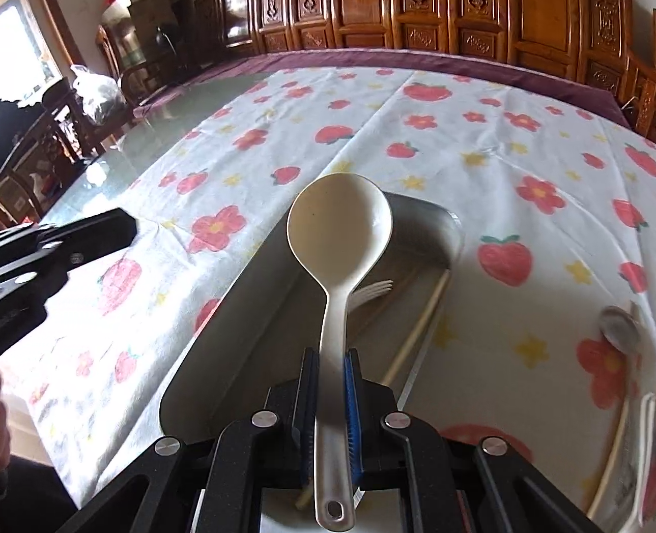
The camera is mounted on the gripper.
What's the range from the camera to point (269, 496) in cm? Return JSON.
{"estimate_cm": 15.5}

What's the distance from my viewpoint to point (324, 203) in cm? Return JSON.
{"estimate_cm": 16.8}

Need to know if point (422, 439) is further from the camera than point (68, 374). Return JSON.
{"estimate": false}

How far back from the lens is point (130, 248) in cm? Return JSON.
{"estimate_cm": 33.5}

